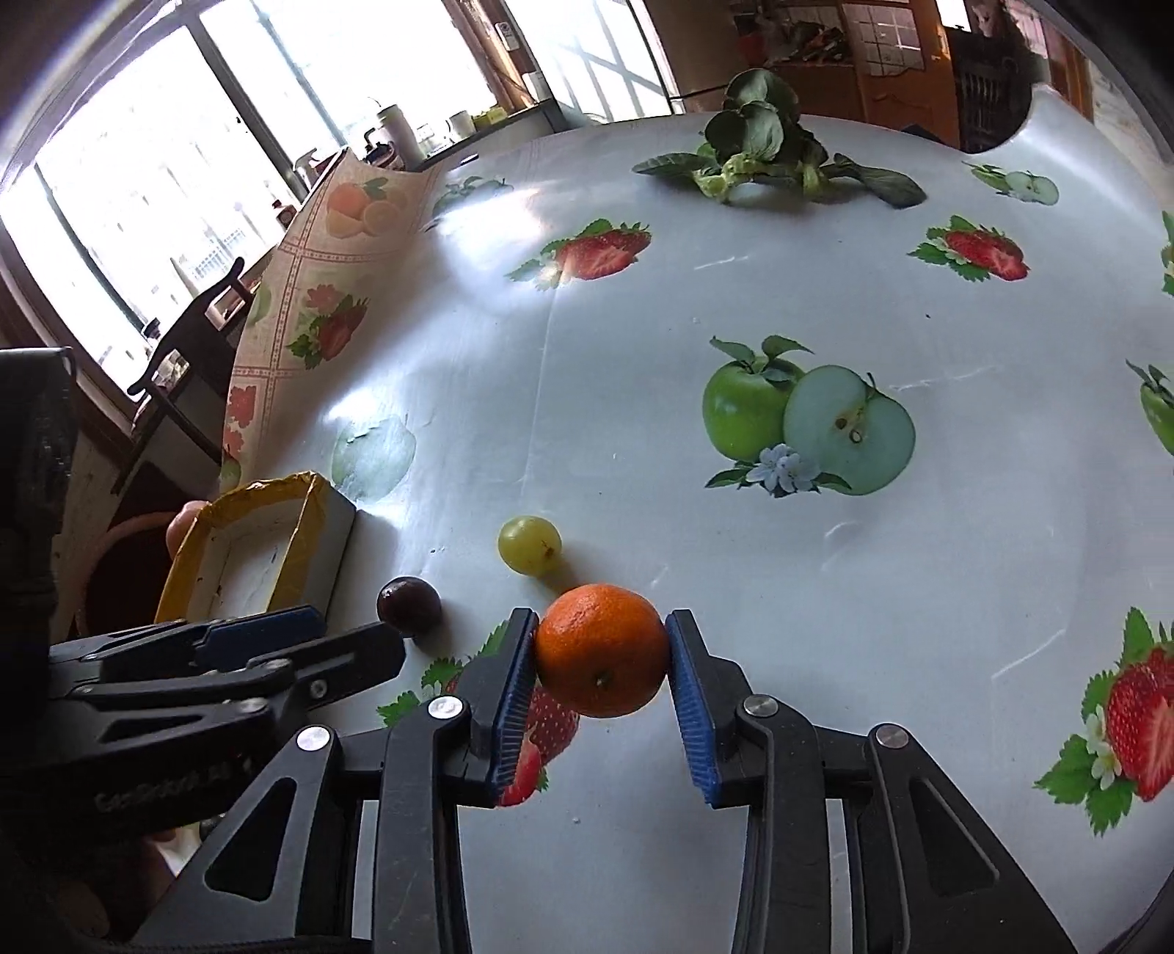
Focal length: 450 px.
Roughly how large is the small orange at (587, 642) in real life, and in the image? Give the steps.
Real size: about 3.4 cm
Opposite edges: (541, 620), (662, 680)
Apparent size = sqrt((662 - 541)^2 + (680 - 620)^2) = 135 px
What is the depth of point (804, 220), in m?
0.222
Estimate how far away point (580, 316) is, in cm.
23.4
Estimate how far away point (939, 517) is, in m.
0.131
